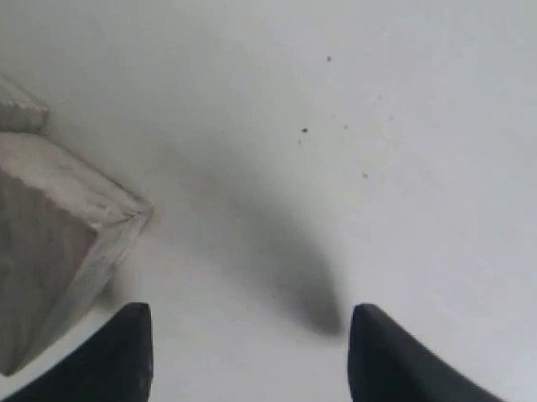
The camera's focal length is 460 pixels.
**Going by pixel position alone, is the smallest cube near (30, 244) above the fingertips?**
Yes.

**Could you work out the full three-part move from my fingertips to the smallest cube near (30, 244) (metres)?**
0.045 m to the left, 0.031 m up, 0.012 m back.

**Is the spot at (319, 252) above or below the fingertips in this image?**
Above.

